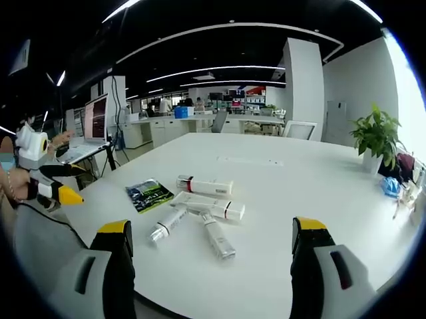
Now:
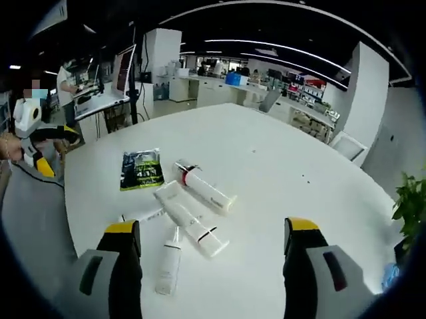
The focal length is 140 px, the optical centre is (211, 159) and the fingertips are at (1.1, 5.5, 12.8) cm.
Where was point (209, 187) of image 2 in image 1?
[210, 184]
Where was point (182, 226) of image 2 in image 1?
[206, 213]
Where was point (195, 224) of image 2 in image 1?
[215, 207]
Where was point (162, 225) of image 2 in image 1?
[191, 221]
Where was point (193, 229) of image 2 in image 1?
[216, 209]
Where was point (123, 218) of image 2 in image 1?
[160, 223]
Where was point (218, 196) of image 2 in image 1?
[220, 186]
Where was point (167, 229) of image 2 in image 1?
[196, 221]
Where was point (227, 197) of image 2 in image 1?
[227, 184]
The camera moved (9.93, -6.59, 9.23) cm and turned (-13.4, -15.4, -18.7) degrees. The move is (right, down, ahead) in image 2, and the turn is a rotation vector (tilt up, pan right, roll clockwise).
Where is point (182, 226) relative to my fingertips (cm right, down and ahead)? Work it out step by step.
Same point in image 1: (206, 213)
Lens distortion: small
With the camera's turn undone = (206, 213) rotated by (13.4, 15.4, 18.7) degrees = (232, 180)
Shift in x = 232 - 182 = 50 px
Pixels from centre = 232 - 211 = 21 px
Depth = (focal length · move right - pixels from centre · move ahead) / shift = (140 · 9.93 - 21 · 9.23) / 50 = (1390.2 - 193.83) / 50 = 1196.37 / 50 = 23.9 cm
Right of the camera ≈ -5.6 cm
Down from the camera ≈ 12.6 cm
From the fingertips = (right, down, depth) - fingertips = (-5.6, 12.6, 23.9) - (1.1, 5.5, 12.8) = (-6.7, 7.1, 11.1) cm
Between the fingers? no
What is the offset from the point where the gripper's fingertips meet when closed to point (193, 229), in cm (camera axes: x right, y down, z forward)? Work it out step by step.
Same point in image 1: (216, 209)
Lens distortion: small
With the camera's turn undone = (216, 209) rotated by (13.4, 15.4, 18.7) degrees = (242, 181)
Shift in x = 242 - 193 = 49 px
Pixels from centre = 242 - 211 = 31 px
Depth = (focal length · move right - pixels from centre · move ahead) / shift = (140 · 9.93 - 31 · 9.23) / 49 = (1390.2 - 286.13) / 49 = 1104.07 / 49 = 22.5 cm
Right of the camera ≈ -3.2 cm
Down from the camera ≈ 12.5 cm
From the fingertips = (right, down, depth) - fingertips = (-3.2, 12.5, 22.5) - (1.1, 5.5, 12.8) = (-4.3, 7.0, 9.7) cm
Between the fingers? no
